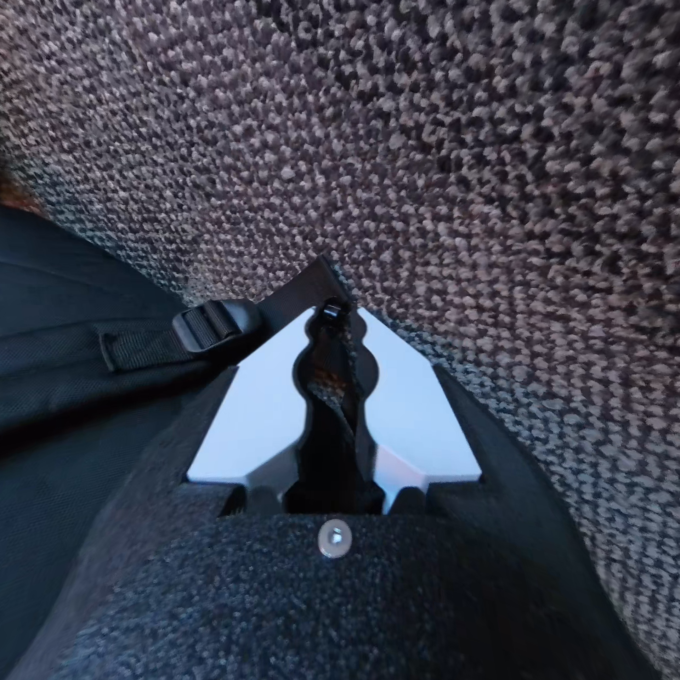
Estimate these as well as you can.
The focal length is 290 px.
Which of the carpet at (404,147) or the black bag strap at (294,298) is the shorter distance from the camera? carpet
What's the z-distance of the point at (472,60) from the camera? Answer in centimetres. 9
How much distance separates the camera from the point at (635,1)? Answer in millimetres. 75
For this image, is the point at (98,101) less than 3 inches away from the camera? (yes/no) no
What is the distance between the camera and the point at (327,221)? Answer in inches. 5
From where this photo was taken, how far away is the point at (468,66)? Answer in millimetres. 93
